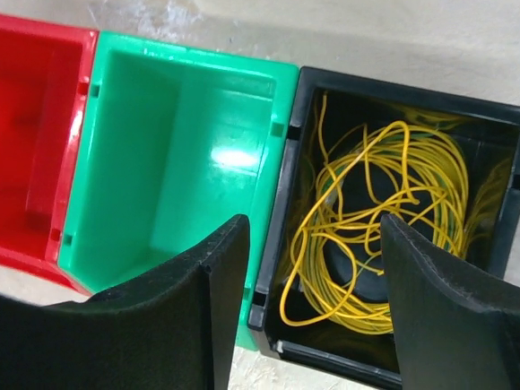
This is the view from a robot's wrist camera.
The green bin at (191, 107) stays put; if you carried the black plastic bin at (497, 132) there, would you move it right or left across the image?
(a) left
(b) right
a
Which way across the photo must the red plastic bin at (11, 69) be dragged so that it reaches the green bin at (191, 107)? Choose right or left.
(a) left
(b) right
b
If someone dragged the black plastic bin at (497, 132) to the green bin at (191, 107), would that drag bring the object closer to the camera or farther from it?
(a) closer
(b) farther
b
